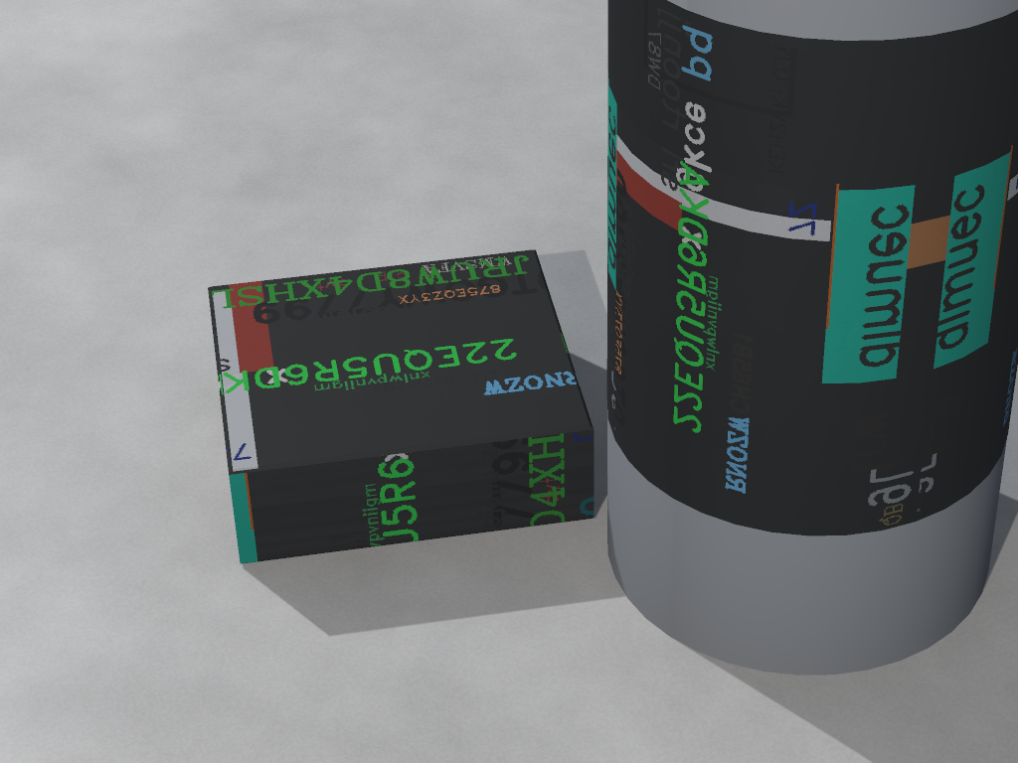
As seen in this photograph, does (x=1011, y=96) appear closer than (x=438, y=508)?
Yes

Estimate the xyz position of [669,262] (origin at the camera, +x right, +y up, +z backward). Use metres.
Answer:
(0.031, 0.023, -0.446)

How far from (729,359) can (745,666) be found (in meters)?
0.082

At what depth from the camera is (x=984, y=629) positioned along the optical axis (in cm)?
50.3

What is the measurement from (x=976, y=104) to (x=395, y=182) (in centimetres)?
27.0

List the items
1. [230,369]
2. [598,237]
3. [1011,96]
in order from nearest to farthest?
[1011,96]
[230,369]
[598,237]

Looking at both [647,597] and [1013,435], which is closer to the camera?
[647,597]

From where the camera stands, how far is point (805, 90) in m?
0.407

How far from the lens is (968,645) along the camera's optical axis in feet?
1.639

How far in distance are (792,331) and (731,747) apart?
0.311ft

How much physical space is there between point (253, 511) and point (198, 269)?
126 mm

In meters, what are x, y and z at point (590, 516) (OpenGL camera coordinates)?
(0.019, -0.032, -0.535)

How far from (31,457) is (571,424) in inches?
5.43

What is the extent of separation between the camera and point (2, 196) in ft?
2.153

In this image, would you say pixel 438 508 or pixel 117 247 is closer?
pixel 438 508

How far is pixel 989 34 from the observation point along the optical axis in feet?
1.332

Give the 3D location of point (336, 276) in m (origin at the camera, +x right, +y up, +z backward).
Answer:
(-0.043, 0.026, -0.570)

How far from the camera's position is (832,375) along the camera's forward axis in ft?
1.457

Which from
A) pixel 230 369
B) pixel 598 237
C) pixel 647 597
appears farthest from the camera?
pixel 598 237

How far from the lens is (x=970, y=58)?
40.7cm

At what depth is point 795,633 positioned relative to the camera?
48.6 centimetres

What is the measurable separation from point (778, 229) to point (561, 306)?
0.602 ft

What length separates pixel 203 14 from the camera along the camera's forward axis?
2.434ft
